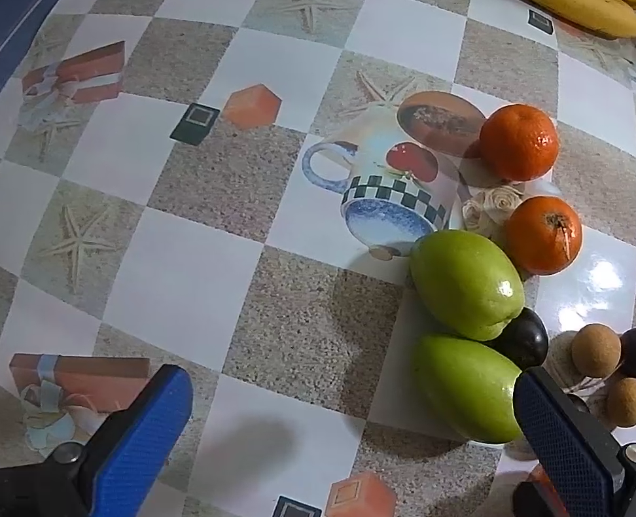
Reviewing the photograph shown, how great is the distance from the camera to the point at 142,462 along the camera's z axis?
0.263 feet

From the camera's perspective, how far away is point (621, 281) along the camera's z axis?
17.6cm

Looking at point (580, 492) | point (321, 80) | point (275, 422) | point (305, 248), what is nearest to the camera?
point (580, 492)

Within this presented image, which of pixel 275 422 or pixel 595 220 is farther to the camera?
pixel 595 220

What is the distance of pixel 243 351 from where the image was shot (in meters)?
0.173

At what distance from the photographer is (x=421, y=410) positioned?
0.165 metres

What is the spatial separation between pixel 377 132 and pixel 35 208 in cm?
20.2

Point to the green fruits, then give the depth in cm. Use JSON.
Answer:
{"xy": [464, 385], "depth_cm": 13.7}

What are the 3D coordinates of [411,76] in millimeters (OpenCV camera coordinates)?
(52, -103, 208)

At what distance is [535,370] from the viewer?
0.320 ft

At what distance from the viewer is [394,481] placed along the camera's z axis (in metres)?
0.156

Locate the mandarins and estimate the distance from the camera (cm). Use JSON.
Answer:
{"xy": [520, 142], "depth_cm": 16.4}

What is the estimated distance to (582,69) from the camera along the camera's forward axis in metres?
0.208

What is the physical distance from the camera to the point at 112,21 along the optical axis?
22.4 cm

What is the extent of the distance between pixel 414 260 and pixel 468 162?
71mm

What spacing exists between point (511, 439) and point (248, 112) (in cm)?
20.1

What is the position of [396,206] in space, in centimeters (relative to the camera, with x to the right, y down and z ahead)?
(3.8, -2.5, 18.9)

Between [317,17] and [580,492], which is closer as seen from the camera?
[580,492]

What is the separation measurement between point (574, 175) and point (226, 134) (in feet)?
0.640
